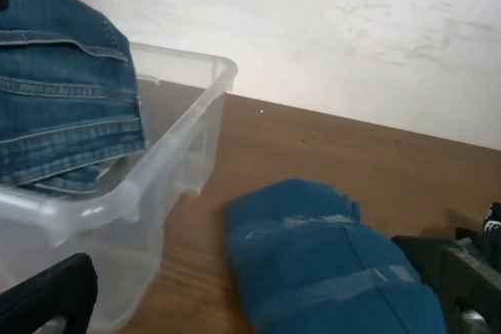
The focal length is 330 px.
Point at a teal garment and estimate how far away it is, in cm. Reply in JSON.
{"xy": [328, 278], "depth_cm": 22.3}
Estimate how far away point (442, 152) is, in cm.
54.4
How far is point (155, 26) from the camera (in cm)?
61.7
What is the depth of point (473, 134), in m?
0.57
